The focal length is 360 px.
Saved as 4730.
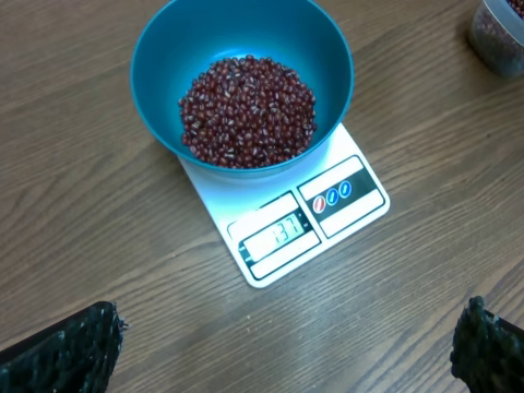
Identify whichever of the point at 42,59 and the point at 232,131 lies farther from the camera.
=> point at 42,59
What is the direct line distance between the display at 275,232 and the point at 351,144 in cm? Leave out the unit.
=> 11.2
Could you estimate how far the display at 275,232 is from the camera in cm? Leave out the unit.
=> 31.8
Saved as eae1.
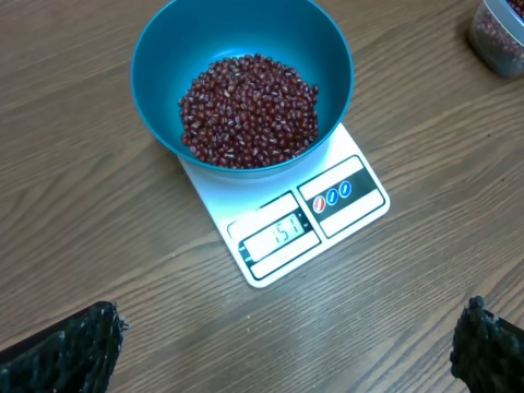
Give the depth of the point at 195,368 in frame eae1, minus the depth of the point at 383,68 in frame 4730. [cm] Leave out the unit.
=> -8.2
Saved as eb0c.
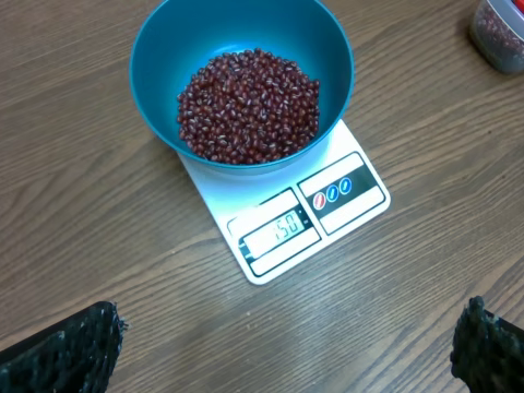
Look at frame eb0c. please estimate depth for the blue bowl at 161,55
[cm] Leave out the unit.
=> 30.2
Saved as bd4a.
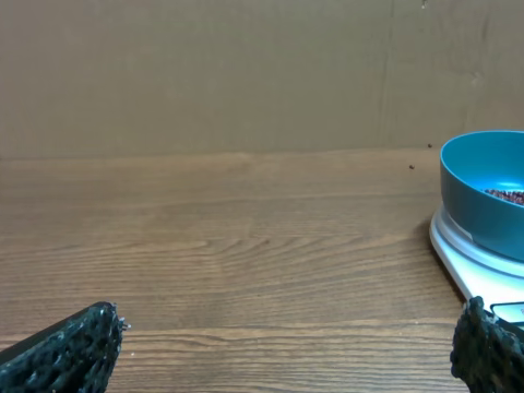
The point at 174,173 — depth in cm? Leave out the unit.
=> 56.4
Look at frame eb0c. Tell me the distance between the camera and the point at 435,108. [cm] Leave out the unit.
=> 36.7
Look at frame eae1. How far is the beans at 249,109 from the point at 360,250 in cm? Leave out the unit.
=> 16.4
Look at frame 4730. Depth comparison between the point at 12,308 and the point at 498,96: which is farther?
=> point at 498,96
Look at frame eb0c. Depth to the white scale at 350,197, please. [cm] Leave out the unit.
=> 32.4
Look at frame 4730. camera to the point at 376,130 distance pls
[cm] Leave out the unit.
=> 36.4
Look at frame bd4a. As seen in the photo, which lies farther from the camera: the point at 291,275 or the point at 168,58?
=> point at 168,58
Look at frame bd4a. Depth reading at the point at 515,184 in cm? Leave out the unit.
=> 36.7
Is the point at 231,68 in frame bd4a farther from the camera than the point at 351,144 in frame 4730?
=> yes
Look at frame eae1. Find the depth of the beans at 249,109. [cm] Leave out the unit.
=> 31.1
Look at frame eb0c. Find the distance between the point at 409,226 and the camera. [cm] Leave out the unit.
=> 33.2
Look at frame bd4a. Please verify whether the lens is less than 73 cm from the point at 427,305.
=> yes
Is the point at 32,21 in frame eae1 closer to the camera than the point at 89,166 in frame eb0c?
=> no
